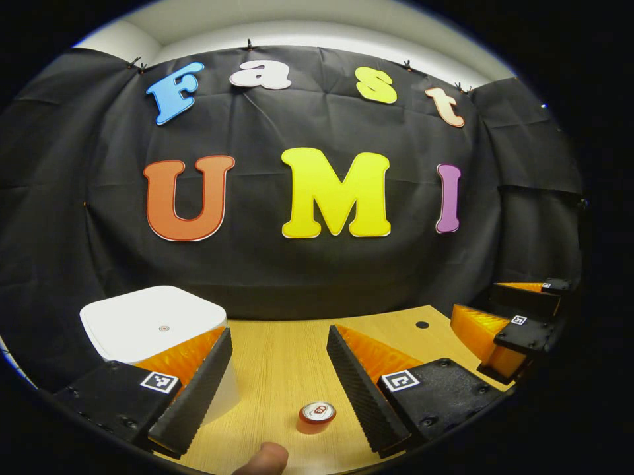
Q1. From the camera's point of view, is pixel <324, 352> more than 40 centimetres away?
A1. Yep.

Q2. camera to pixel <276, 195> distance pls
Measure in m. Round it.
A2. 0.55 metres.

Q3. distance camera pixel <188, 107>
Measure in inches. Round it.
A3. 19 inches.

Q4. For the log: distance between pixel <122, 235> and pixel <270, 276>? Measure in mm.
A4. 499 millimetres.

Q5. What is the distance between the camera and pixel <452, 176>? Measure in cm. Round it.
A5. 65 centimetres.

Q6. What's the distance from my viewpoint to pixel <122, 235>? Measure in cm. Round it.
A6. 44 centimetres.

